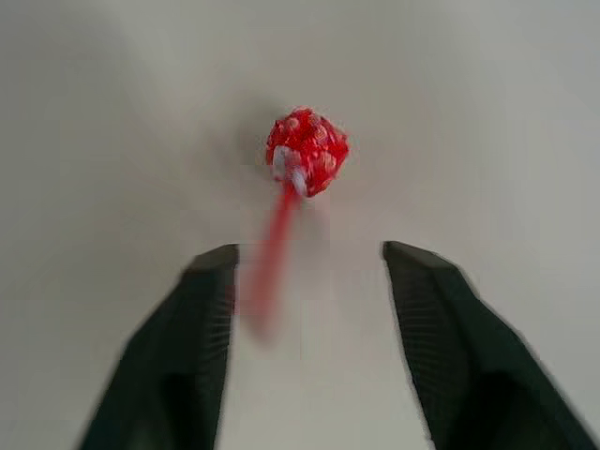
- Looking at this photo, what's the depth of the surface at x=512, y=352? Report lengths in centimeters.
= 6.2
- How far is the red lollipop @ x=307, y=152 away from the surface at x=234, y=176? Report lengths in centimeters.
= 2.9
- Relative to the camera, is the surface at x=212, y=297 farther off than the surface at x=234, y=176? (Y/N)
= N
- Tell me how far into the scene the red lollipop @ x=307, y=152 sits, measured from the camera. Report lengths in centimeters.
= 11.9
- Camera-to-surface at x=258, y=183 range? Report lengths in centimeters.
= 13.2
